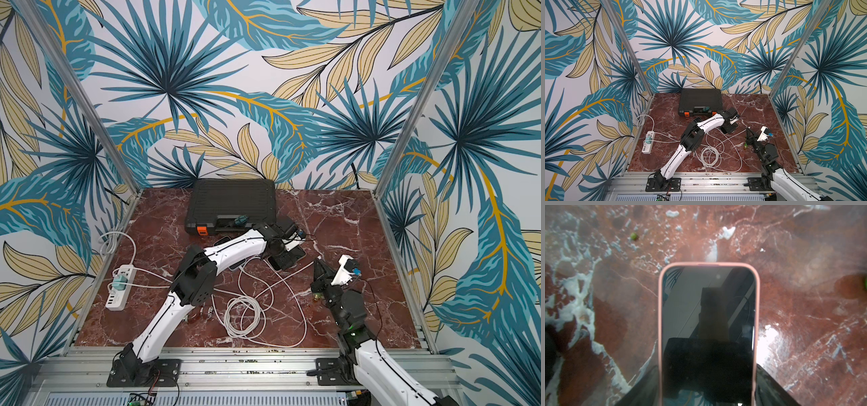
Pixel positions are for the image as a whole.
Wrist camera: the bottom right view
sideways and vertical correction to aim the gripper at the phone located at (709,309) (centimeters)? right 0.3 cm and up 4.5 cm
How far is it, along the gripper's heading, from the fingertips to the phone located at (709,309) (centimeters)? 1.6 cm
